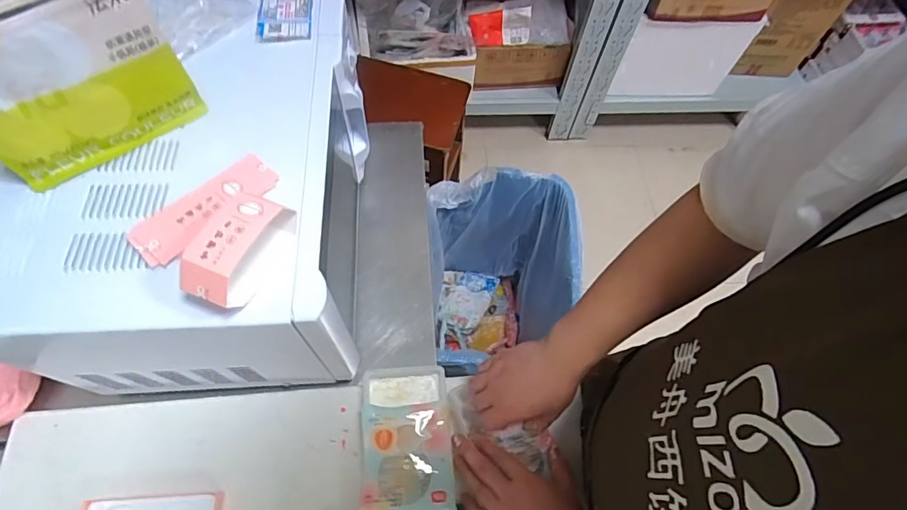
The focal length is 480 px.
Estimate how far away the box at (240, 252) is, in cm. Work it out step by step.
Opposite edges: (249, 195), (208, 303)
Actual size ≈ 10.0 cm
Size in the image = √((249 − 208)² + (303 − 195)²) = 116 px
Depth = focal length × actual size / size in the image = 480 × 10.0 / 116 = 41.4 cm
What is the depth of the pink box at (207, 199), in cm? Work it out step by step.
Opposite edges: (139, 253), (264, 163)
Actual size ≈ 14.9 cm
Size in the image = √((264 − 139)² + (253 − 163)²) = 154 px
Depth = focal length × actual size / size in the image = 480 × 14.9 / 154 = 46.4 cm
